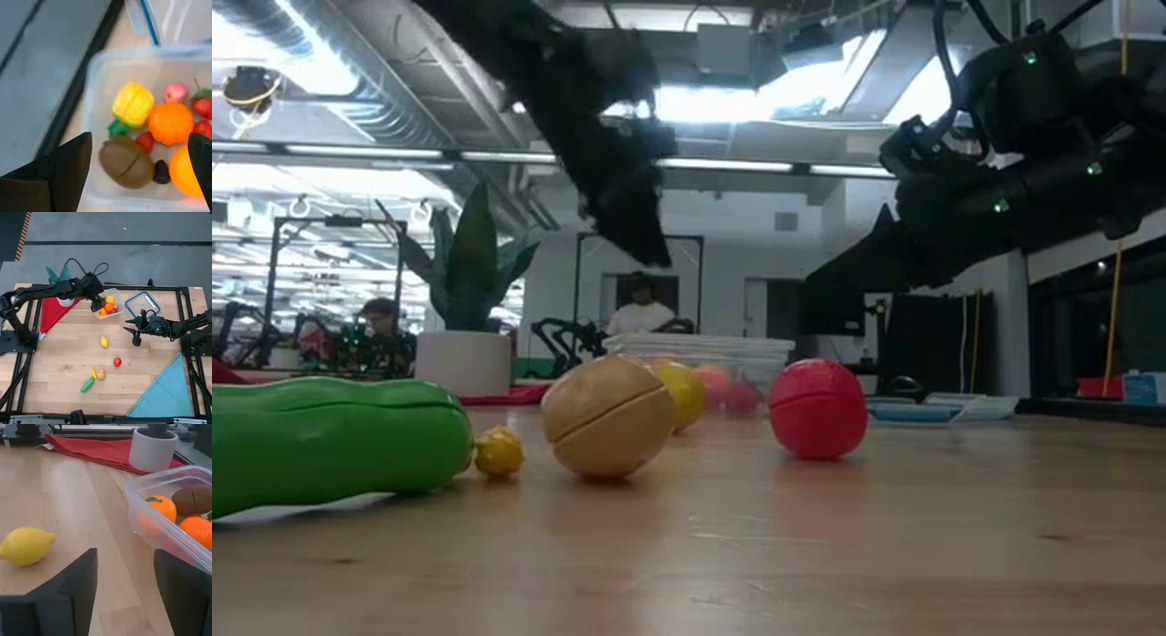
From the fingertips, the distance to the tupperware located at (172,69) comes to 8 in.
